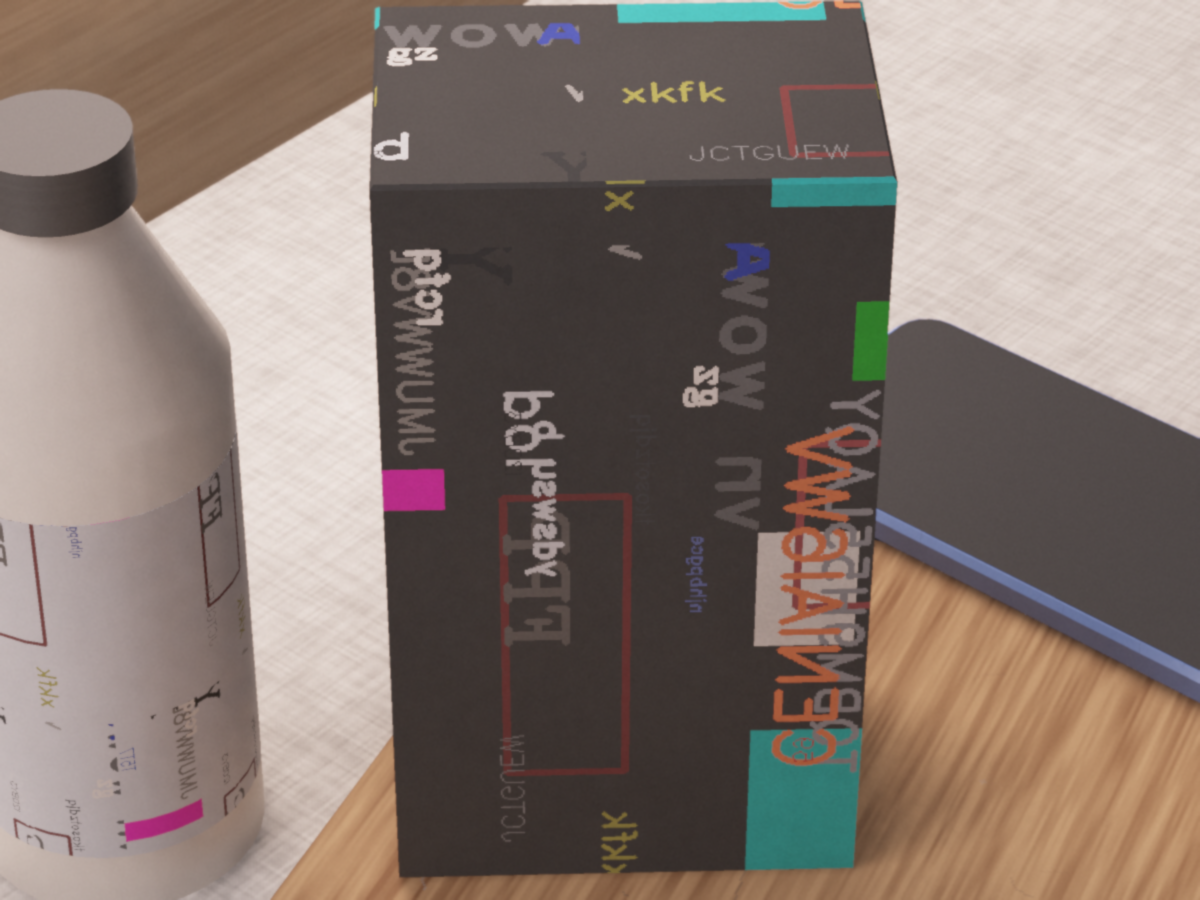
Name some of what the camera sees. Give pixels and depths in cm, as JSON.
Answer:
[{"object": "bottle", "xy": [114, 534], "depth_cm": 63.6}]

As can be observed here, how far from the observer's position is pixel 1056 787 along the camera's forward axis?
0.719m

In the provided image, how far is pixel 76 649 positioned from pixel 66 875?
61 mm

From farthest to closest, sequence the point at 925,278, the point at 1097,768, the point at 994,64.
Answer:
1. the point at 994,64
2. the point at 925,278
3. the point at 1097,768

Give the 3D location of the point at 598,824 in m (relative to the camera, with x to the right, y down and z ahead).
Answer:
(0.000, 0.076, 0.688)

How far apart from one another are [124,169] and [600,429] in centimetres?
9.9

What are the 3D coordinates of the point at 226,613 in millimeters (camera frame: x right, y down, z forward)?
(-73, 32, 667)

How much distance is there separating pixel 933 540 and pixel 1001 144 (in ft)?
0.630

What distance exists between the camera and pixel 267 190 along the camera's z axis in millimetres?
911

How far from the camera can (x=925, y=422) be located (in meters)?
0.809

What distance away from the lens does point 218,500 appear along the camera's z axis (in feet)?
2.135

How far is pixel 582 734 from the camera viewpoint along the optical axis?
2.209ft

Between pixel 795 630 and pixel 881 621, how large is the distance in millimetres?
106

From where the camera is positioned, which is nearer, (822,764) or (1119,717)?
(822,764)

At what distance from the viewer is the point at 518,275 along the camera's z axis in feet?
1.994

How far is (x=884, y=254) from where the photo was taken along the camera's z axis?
60.8cm

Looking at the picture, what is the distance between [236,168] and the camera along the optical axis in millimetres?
1035

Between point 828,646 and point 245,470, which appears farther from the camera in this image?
point 245,470
